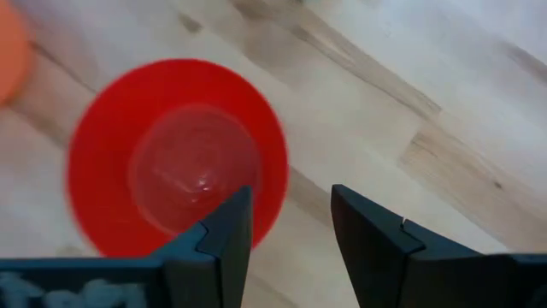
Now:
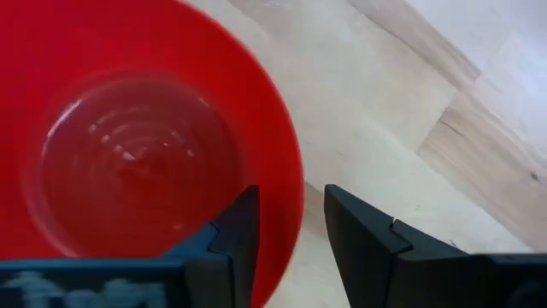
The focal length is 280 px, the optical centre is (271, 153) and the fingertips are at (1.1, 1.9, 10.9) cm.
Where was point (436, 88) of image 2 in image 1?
[407, 119]
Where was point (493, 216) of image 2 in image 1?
[466, 216]
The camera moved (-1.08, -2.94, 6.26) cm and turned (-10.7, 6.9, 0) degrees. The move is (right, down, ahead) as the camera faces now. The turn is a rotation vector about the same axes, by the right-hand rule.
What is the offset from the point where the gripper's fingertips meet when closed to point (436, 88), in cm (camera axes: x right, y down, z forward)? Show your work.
Match in image 1: (407, 119)
Lens distortion: small
Corrected for the turn = (407, 119) rotated by (10.7, -6.9, 0) degrees = (372, 67)
Shift in x = 372 - 436 = -64 px
Pixels from centre = 372 - 271 = 101 px
Depth = (focal length · move right - pixels from centre · move ahead) / shift = (280 · (-1.08) - 101 · 6.26) / (-64) = (-302.4 - 632.26) / (-64) = -934.66 / (-64) = 14.6 cm
Right of the camera = (x - centre x) · depth / focal length = (436 - 271) · 14.6 / 280 = 8.6 cm
Down from the camera = (y - centre y) · depth / focal length = (88 - 153) · 14.6 / 280 = -3.4 cm
Offset = (right, down, depth) - fingertips = (8.6, -3.4, 14.6) - (1.1, 1.9, 10.9) = (7.5, -5.3, 3.7) cm
If I closed now, would that point be between the fingertips? no
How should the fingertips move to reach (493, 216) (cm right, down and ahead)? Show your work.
Match in image 1: (466, 216)
Lens distortion: small
Corrected for the turn = (466, 216) rotated by (10.7, -6.9, 0) degrees = (416, 160)
Shift in x = 416 - 493 = -77 px
Pixels from centre = 416 - 271 = 145 px
Depth = (focal length · move right - pixels from centre · move ahead) / shift = (280 · (-1.08) - 145 · 6.26) / (-77) = (-302.4 - 907.7) / (-77) = -1210.1 / (-77) = 15.7 cm
Right of the camera ≈ 12.7 cm
Down from the camera ≈ 3.6 cm
Offset = (right, down, depth) - fingertips = (12.7, 3.6, 15.7) - (1.1, 1.9, 10.9) = (11.6, 1.7, 4.8) cm
If I closed now, would that point be between the fingertips? no
